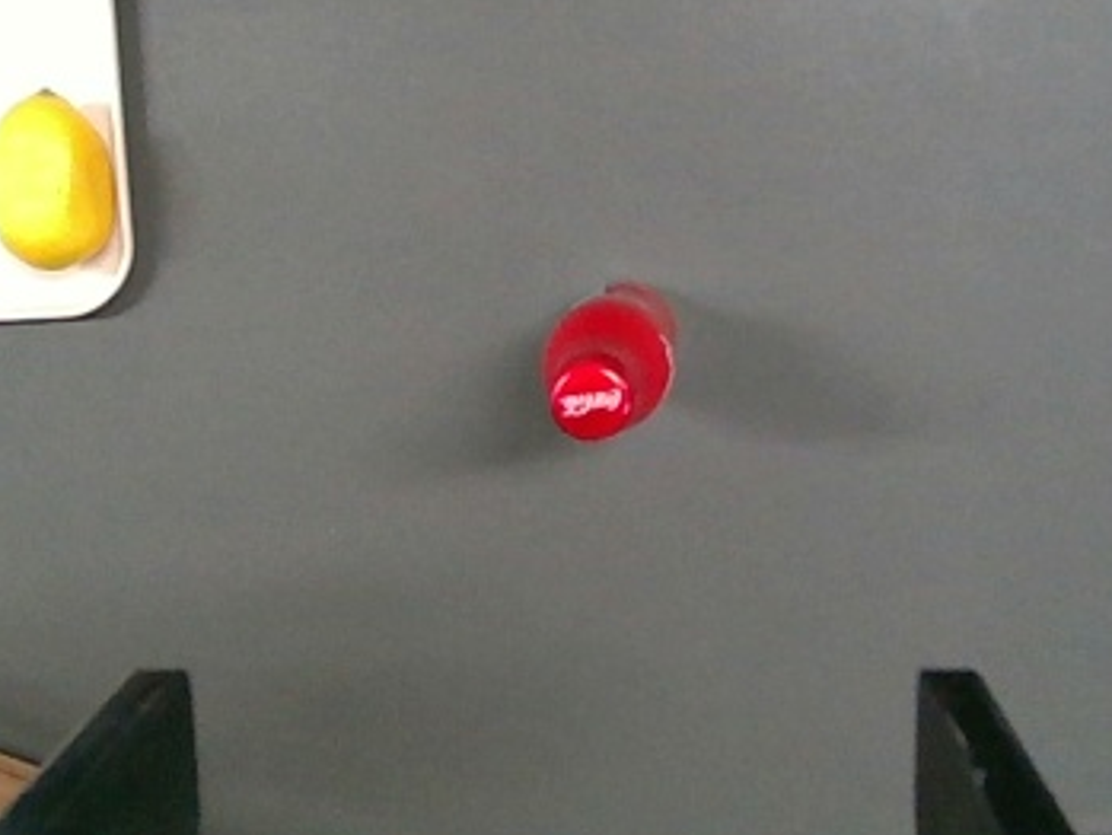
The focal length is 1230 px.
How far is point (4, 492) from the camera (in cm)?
62.1
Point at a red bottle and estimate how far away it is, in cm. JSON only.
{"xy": [610, 364], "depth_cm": 43.4}
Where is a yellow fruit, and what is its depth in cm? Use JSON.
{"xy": [49, 157], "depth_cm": 56.3}
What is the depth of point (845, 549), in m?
0.61
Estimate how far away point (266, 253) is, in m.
0.61
